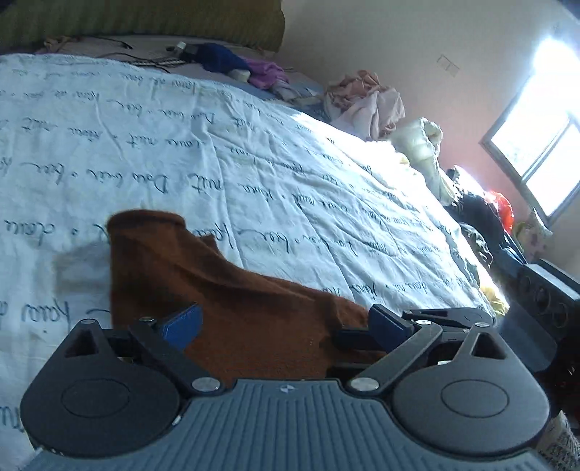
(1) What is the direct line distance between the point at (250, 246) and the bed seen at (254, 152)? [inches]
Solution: approx 6.4 inches
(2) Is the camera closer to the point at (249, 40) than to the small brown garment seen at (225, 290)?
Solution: no
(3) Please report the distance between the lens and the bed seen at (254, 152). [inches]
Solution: I'd say 13.7 inches.
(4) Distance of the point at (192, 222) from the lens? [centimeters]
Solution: That's 22.3 centimeters.
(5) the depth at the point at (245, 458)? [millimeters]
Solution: Depth: 39 millimeters.
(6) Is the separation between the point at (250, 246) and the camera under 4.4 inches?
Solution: no
